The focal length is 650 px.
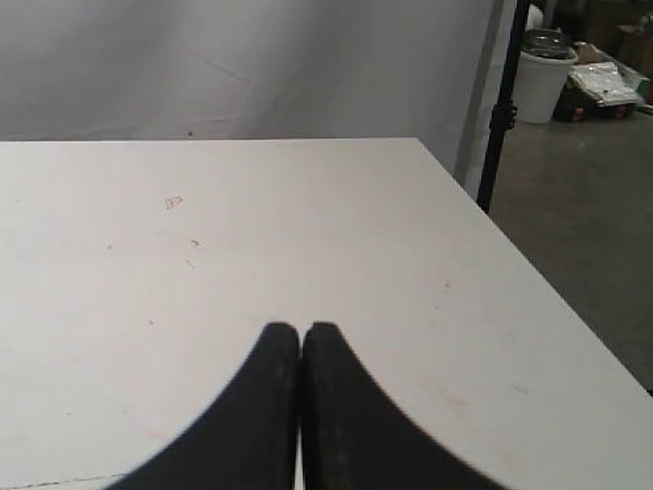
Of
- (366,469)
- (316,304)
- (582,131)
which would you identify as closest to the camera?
(366,469)

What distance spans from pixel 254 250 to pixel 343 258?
0.226 feet

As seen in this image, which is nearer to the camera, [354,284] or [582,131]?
[354,284]

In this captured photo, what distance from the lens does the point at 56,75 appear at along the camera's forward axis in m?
0.863

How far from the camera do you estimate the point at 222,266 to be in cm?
48.2

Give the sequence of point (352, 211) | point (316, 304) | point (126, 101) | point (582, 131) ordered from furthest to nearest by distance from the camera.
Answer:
1. point (582, 131)
2. point (126, 101)
3. point (352, 211)
4. point (316, 304)

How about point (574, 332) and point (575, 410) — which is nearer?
point (575, 410)

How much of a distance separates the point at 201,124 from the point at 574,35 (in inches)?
124.52

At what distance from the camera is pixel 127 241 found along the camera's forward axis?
497mm

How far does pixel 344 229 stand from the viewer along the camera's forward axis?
1.782 ft

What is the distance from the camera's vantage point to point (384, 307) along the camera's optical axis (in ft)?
1.506

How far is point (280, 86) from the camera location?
0.956 m

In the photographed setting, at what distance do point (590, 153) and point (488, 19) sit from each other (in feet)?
5.890

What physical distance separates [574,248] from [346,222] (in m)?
1.577

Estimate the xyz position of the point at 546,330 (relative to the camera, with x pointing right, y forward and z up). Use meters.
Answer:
(0.149, 0.457, -0.058)

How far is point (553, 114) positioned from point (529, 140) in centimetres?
35.5

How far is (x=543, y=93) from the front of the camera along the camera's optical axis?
110.67 inches

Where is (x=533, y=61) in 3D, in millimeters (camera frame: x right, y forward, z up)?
(855, 2744, 764)

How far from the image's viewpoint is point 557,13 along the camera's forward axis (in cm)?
360.7

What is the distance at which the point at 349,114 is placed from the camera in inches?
39.73

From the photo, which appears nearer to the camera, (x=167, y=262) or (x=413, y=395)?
(x=413, y=395)

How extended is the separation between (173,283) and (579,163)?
92.30 inches

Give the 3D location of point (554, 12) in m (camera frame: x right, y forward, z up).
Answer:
(1.236, 3.599, 1.267)
